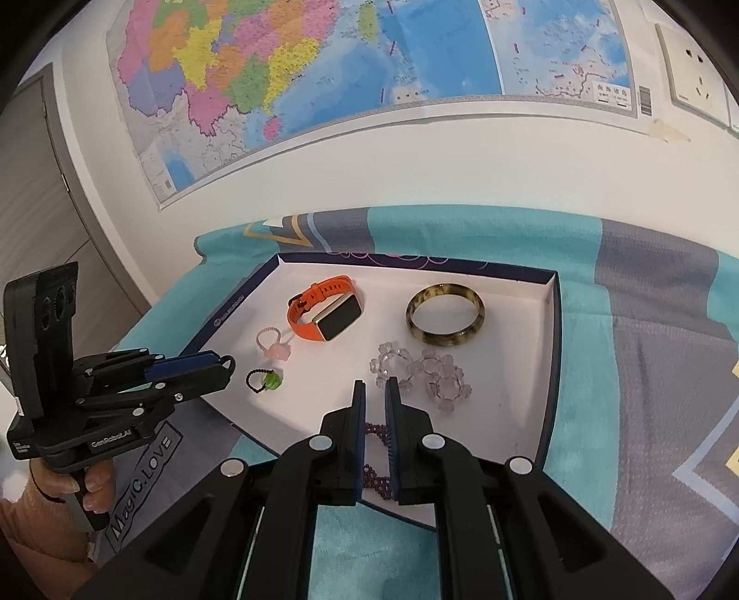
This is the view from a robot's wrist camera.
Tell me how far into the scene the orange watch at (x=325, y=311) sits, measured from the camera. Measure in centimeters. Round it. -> 22
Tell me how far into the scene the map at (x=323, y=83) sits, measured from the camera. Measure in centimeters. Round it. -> 23
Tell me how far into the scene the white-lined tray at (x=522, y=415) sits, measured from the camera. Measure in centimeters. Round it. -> 14
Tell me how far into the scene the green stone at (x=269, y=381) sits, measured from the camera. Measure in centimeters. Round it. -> 21
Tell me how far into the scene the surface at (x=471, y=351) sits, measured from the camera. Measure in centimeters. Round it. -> 19
